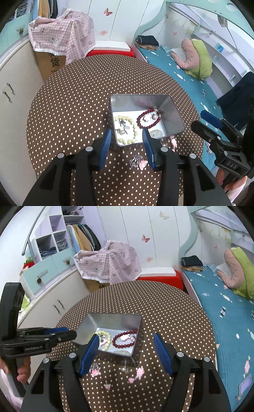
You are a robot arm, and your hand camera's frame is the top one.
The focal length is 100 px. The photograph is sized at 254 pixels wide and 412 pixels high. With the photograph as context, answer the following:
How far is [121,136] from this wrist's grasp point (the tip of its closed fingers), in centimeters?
8.1

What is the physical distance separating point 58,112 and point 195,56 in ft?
5.132

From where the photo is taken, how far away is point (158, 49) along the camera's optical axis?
1.448m

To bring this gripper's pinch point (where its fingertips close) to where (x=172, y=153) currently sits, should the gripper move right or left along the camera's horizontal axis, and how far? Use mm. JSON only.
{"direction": "right", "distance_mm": 39}

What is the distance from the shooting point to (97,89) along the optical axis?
0.269m

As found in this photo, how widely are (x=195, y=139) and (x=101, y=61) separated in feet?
1.462

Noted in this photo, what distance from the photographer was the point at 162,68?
1054mm

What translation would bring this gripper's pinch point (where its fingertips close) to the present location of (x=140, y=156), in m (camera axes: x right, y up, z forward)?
(0.028, -0.073, 0.059)

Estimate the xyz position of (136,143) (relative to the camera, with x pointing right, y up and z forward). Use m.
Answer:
(0.014, -0.056, 0.140)

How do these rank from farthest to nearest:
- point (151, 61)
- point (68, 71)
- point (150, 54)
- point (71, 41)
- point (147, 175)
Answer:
1. point (150, 54)
2. point (151, 61)
3. point (71, 41)
4. point (68, 71)
5. point (147, 175)

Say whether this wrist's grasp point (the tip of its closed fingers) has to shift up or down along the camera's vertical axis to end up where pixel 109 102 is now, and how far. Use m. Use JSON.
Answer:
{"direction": "up", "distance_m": 0.042}

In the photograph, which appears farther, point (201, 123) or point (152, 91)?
point (152, 91)

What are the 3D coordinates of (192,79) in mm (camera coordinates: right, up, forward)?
(939, 394, 1155)

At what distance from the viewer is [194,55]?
101.1 cm

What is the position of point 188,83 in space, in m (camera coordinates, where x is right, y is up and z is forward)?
(0.760, 0.282, 1.031)

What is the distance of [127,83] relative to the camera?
12.24 inches

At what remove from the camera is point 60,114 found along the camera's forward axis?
0.198m

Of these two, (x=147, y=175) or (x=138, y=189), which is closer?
(x=138, y=189)

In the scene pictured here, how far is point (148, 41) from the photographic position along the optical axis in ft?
3.965

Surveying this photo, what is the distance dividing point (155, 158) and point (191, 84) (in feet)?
4.275

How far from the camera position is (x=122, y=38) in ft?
4.397

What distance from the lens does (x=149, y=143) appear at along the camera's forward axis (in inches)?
3.50

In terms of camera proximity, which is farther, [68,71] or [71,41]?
[71,41]

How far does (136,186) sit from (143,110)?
19.1 cm

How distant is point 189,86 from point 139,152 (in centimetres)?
114.5

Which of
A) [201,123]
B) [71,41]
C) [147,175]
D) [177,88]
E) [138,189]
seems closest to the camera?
[201,123]

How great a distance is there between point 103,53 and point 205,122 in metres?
1.417
